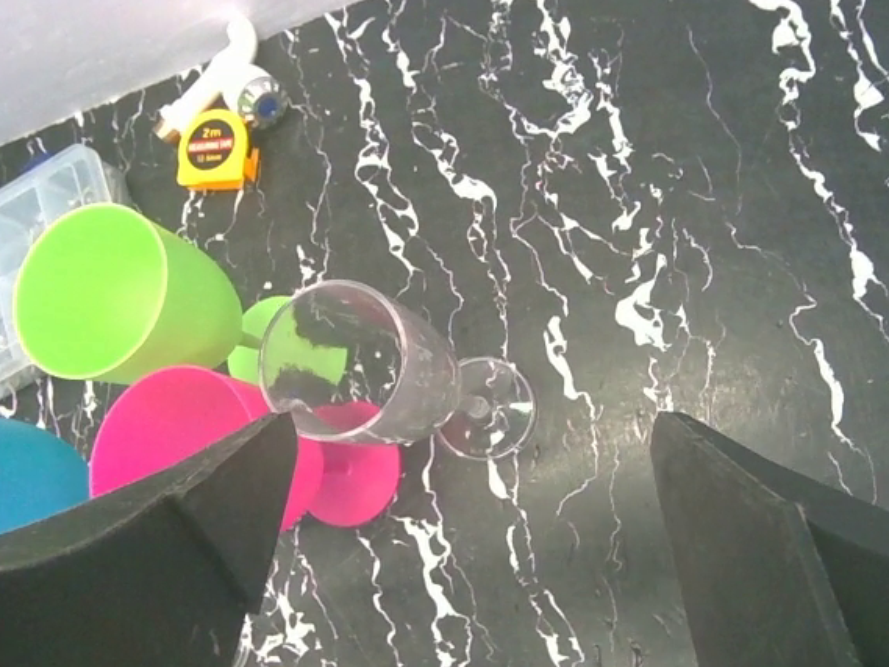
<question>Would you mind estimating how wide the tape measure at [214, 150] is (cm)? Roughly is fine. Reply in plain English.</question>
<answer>The true width of the tape measure at [214, 150] is 6 cm.</answer>
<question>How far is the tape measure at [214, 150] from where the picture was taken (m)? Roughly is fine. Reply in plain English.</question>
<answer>The tape measure at [214, 150] appears at a camera distance of 0.49 m.</answer>
